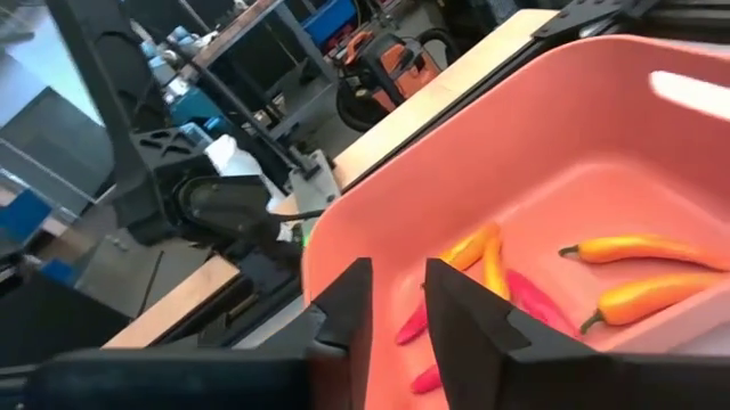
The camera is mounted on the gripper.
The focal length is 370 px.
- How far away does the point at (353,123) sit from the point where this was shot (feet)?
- About 6 ft.
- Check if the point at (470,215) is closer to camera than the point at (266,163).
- Yes.
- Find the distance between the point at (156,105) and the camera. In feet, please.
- About 1 ft.
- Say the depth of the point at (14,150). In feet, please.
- About 12 ft.
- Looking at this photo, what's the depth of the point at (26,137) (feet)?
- About 12 ft.
